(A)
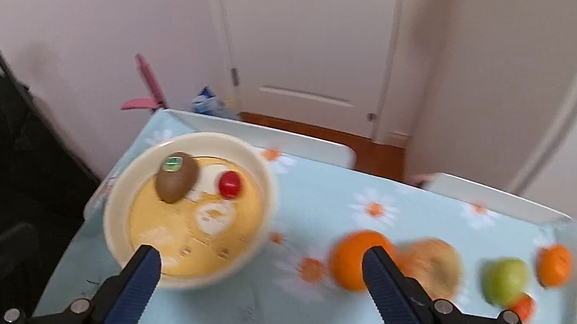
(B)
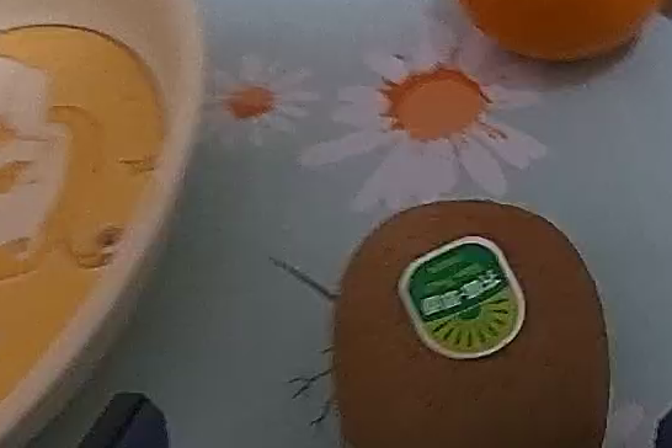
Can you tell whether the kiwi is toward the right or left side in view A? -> left
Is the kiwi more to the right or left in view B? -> right
